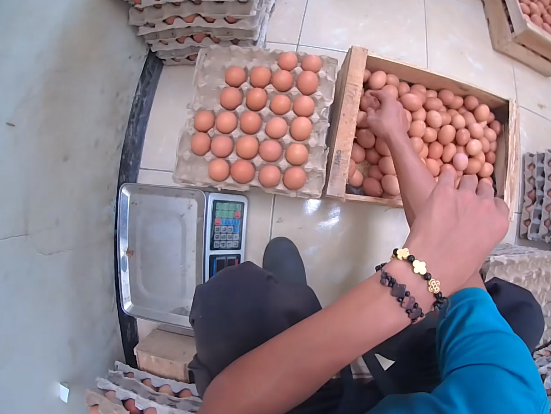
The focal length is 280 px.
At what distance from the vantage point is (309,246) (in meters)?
0.703

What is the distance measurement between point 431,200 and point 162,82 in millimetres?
772

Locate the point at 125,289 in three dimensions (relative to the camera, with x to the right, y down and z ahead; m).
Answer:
(-0.390, 0.204, 0.613)

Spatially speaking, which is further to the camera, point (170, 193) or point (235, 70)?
point (170, 193)

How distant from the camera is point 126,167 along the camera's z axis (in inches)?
25.88

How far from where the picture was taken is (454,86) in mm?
575

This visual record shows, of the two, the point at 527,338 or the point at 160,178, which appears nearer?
the point at 527,338

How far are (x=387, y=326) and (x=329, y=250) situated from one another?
0.518 meters

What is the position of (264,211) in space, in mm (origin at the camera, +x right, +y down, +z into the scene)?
(-32, 15, 845)

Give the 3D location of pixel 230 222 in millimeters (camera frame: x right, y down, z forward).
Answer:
(-108, 36, 665)

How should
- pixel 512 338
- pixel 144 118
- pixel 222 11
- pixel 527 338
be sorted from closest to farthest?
pixel 512 338, pixel 527 338, pixel 222 11, pixel 144 118

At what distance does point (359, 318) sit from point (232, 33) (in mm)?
616

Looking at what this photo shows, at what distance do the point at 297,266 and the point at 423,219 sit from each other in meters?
0.483

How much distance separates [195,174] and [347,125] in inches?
13.10

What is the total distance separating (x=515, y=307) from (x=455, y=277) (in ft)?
0.888

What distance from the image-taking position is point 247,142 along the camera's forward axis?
0.522m

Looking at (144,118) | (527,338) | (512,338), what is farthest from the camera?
(144,118)

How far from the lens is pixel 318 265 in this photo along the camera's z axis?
70.0 cm

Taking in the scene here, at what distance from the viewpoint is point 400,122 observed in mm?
493

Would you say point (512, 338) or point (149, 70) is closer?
point (512, 338)

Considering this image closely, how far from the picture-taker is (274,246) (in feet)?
2.253

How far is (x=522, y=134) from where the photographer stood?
670mm

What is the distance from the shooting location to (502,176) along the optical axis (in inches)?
23.19
